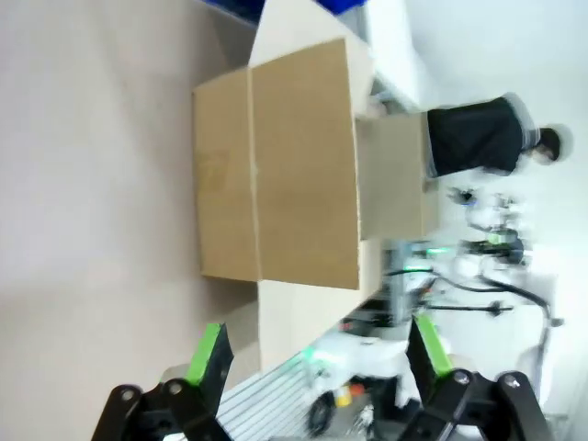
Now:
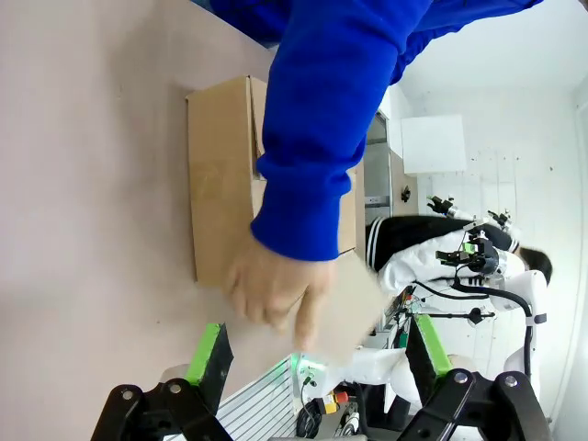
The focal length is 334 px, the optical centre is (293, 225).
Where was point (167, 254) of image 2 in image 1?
[173, 247]
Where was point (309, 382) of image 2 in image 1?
[322, 374]
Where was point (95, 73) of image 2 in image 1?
[98, 70]
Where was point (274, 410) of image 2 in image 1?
[286, 402]
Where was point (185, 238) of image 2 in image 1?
[191, 231]
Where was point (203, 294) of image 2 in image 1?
[210, 286]
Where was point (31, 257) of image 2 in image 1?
[37, 251]
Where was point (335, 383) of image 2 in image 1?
[349, 376]
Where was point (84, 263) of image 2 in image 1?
[90, 256]
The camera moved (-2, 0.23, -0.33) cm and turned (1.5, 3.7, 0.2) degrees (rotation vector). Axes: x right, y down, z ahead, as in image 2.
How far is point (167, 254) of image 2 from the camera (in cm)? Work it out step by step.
In image 1: (173, 247)
Lens distortion: too large to triangulate
Depth ≈ 38.1 cm
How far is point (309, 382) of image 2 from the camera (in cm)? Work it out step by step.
In image 1: (322, 374)
Lens distortion: too large to triangulate
Depth ≈ 94.0 cm
